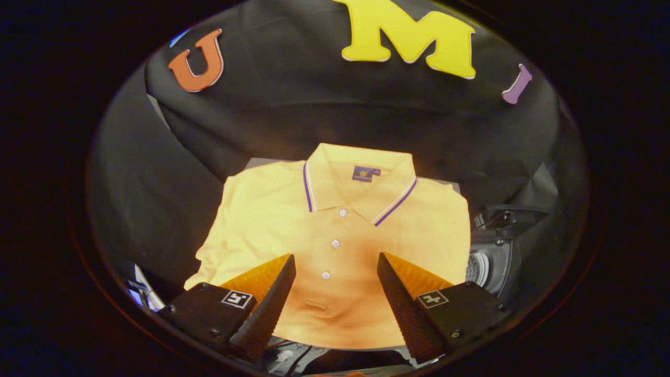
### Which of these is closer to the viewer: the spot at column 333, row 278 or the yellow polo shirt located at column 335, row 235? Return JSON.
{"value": "spot at column 333, row 278"}

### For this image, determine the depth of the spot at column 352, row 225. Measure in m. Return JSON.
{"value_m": 0.182}

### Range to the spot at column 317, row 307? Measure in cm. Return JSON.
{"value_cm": 13.4}

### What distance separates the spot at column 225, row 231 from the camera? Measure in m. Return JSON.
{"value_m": 0.175}

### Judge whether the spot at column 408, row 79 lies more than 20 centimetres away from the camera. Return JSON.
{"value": true}

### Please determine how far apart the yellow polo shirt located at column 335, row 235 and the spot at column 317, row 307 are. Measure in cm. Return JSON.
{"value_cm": 9.6}

